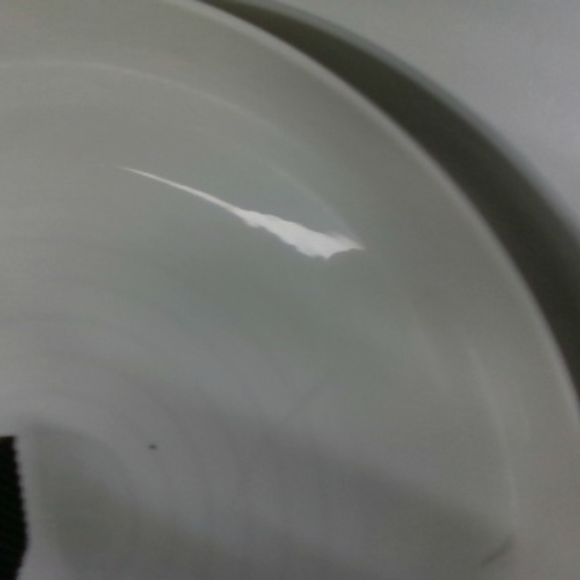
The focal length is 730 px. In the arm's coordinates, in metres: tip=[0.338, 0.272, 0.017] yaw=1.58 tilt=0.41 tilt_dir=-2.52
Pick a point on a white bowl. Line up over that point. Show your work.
White bowl: pixel (157, 323)
Going straight down, the gripper lands at: (320, 466)
Offset right in the image: about -0.029 m
Offset up in the image: about 0.027 m
Image right, in the arm's axes = (cos(yaw), sin(yaw)) = (cos(1.58), sin(1.58)) = (-0.009, 1.000)
Image up, in the arm's axes = (-sin(yaw), cos(yaw)) = (-1.000, -0.009)
Move = offset right * image right + offset up * image up = -0.029 * (-0.009, 1.000) + 0.027 * (-1.000, -0.009) = (-0.027, -0.029) m
Goal = tip + move = (0.338, 0.272) + (-0.027, -0.029) = (0.311, 0.243) m
Distance to move = sqrt((-0.027)^2 + (-0.029)^2) = 0.040 m
Lined up to begin with (within 0.02 m)? 0.040 >= 0.02, so no
